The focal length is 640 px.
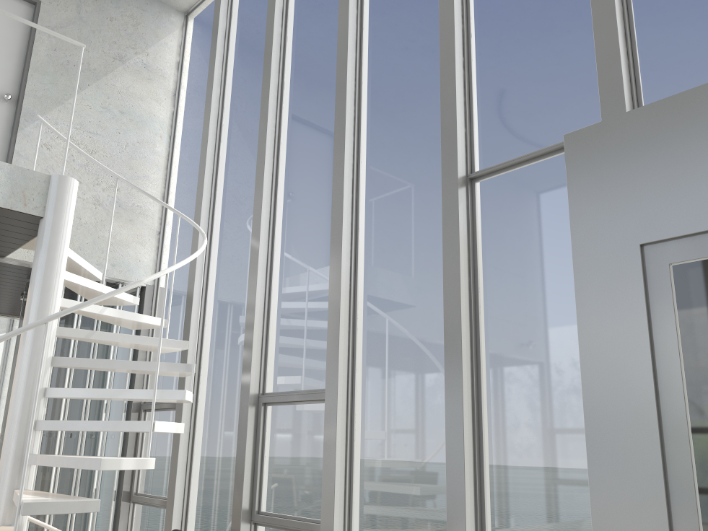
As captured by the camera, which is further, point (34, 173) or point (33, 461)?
point (34, 173)

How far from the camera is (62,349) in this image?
18.2ft

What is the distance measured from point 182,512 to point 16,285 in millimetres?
2840

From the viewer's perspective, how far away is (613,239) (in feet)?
8.79

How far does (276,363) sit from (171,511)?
150 cm

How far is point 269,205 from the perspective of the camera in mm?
4825

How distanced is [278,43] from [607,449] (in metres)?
4.02

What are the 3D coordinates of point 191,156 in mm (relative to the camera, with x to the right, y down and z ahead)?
(-1543, -1032, 6094)

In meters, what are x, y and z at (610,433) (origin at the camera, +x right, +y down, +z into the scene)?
(1.01, 0.66, 2.53)

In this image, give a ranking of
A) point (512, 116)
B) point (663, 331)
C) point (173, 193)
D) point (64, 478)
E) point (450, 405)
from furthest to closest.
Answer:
point (173, 193)
point (64, 478)
point (512, 116)
point (450, 405)
point (663, 331)

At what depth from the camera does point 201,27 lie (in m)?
6.54

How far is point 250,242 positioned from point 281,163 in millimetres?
666

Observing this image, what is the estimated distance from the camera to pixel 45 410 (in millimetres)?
5236

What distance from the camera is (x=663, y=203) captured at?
8.38 feet

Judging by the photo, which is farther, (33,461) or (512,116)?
(33,461)

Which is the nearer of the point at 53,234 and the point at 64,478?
the point at 53,234

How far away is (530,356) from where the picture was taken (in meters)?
2.99

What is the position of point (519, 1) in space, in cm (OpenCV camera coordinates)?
(90, -143, 347)

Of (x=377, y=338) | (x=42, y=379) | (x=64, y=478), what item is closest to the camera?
(x=377, y=338)

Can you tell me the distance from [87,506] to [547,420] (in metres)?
2.28

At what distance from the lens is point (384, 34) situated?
4.30m

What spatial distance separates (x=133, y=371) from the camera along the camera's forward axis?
14.1ft

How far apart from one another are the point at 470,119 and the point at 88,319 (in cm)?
394
